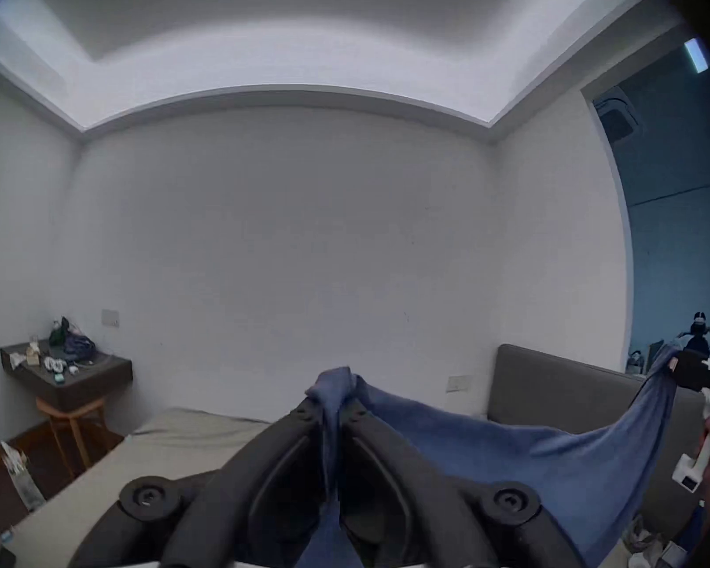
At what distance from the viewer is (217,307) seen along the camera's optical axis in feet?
3.88

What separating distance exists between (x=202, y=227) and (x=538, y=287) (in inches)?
73.72

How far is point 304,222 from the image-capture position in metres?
1.26

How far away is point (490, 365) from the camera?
1406mm

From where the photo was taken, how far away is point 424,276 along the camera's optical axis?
4.429 ft

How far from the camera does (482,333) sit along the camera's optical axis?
1.40 meters

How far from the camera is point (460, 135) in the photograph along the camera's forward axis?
1430mm

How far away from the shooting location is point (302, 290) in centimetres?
125.1

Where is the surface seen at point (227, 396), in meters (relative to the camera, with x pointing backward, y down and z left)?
(-1.172, 0.628, 0.698)

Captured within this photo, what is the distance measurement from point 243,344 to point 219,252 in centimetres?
50.4

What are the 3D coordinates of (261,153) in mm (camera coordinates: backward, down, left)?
(-1235, -746, 514)

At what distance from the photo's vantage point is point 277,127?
1.25 metres

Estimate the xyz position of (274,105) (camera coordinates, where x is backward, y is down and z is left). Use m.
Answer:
(-1.241, -1.112, 0.470)

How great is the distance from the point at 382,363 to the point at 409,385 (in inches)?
8.68

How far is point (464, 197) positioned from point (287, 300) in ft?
3.96

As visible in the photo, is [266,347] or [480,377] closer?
[266,347]

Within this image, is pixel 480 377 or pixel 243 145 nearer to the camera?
pixel 243 145

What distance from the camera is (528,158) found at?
1.18 metres

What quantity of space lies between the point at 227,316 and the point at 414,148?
1.45 m

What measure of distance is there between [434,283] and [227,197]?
1.24 meters
